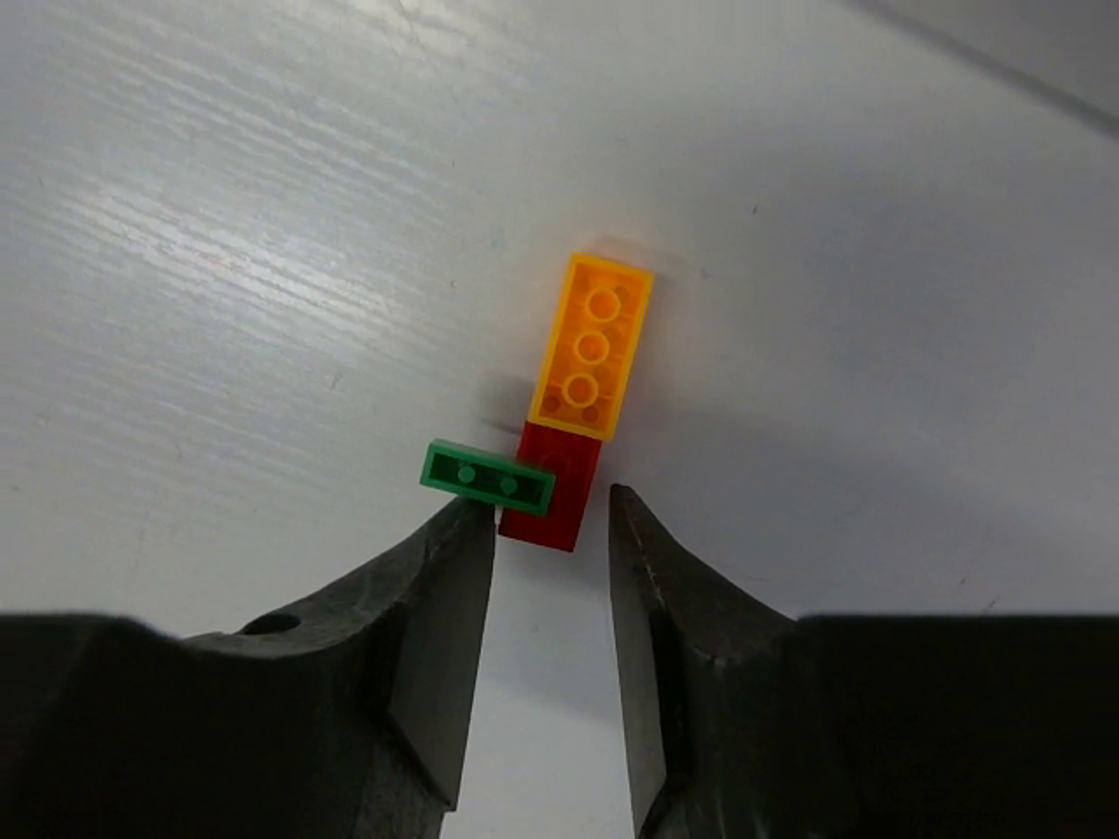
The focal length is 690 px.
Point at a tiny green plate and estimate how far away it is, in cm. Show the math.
Pixel: (486, 476)
Endpoints: (425, 460), (552, 496)
Span in pixels = √((552 - 425)² + (496 - 460)²) = 132 px
Physical span ≈ 2.5 cm
Depth = focal length × physical span / span in pixels = 690 × 2.5 / 132 = 13.1 cm
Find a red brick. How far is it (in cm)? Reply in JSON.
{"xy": [572, 495], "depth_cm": 13.7}
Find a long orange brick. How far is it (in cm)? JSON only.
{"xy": [595, 339], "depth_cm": 12.8}
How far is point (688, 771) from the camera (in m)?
0.059
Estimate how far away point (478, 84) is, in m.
0.123
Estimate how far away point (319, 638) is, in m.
0.069
